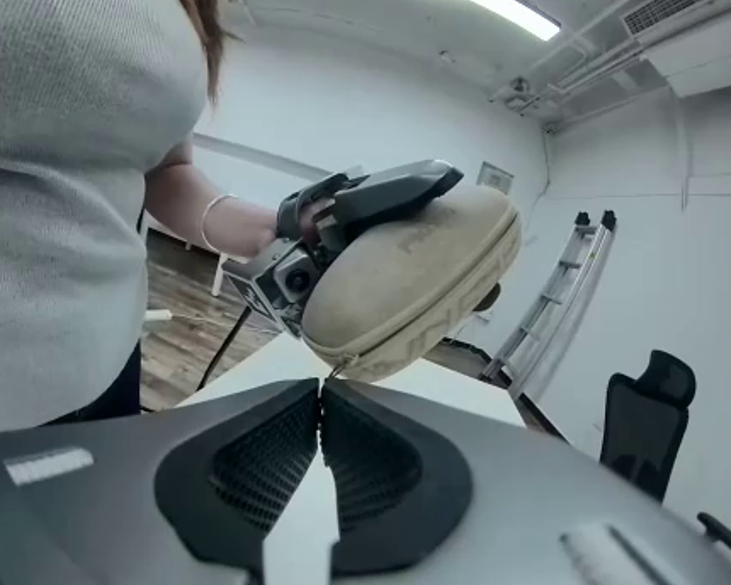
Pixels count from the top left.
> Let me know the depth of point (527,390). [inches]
86.7 in
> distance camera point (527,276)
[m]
2.639 m
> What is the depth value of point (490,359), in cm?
286.9 cm
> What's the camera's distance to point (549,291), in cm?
215.1 cm
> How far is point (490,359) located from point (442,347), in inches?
22.5 in
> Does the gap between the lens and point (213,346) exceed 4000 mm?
No
